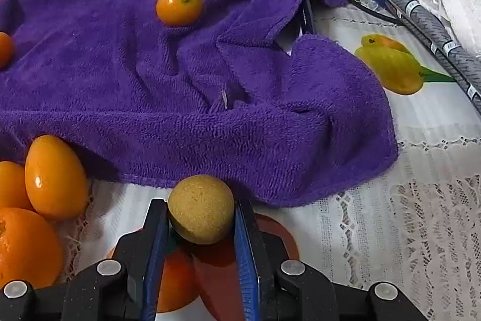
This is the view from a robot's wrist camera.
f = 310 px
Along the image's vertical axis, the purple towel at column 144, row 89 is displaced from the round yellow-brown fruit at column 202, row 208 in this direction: up.
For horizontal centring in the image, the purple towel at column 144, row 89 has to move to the right.
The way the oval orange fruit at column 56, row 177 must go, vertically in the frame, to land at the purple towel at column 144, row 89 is up.
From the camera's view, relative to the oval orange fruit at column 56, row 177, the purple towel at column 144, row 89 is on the right.
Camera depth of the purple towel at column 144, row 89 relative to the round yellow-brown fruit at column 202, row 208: farther.
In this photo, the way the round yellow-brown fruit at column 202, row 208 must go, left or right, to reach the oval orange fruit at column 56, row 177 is left.
